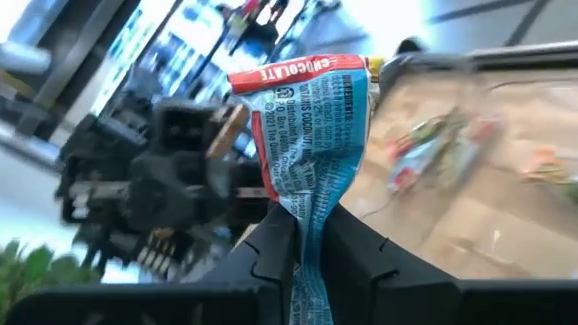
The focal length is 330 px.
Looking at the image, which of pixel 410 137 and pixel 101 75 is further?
pixel 101 75

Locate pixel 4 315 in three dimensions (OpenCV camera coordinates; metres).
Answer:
(-0.329, 0.177, 0.366)

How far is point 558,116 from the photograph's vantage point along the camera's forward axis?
360 millimetres

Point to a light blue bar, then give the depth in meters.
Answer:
(313, 124), 0.084 meters

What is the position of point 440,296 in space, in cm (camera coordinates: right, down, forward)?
(2.1, 1.8, 4.5)

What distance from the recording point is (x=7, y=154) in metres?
3.177

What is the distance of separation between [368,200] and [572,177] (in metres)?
0.271

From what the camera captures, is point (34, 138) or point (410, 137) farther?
point (34, 138)

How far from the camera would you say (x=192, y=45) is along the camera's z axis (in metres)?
4.010

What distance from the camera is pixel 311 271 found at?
0.296 ft

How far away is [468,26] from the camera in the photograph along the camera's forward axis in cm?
203.0

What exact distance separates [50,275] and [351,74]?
501mm

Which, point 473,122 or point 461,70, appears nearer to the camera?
point 473,122

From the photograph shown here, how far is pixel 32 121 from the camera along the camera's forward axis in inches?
144.35

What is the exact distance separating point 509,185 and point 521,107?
4.31 inches

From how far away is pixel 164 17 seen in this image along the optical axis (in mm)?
3916

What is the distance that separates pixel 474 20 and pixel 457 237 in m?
2.127

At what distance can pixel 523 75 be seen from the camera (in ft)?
1.394
